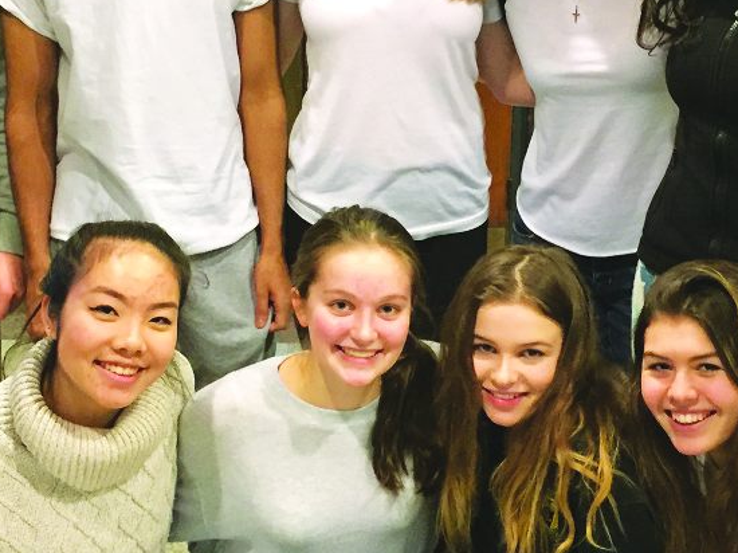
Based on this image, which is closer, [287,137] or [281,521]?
[281,521]

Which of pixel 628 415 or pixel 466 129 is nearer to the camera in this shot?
pixel 628 415

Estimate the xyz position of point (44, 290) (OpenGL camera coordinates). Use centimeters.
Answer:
(-45, -2, -183)

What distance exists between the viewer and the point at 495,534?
1.84m

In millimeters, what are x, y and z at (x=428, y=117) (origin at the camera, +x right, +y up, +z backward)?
(96, 256, -2079)

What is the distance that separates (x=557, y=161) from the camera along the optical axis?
2.19 metres

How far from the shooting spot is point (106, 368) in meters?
1.69

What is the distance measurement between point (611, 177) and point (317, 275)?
22.8 inches

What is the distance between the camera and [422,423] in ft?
6.19

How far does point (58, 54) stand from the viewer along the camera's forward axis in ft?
6.64

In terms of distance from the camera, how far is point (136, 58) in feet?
6.36

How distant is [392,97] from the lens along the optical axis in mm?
2056

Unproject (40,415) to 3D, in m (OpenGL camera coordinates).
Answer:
(-0.42, -0.18, -1.67)

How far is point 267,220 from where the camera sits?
6.97ft

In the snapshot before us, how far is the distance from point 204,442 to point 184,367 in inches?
4.5

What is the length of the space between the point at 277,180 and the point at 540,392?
0.60m

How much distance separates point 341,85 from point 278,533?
70cm

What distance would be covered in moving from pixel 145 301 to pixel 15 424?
0.75ft

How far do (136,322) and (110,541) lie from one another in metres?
0.31

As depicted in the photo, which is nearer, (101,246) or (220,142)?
(101,246)

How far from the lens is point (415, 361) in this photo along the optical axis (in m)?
1.91
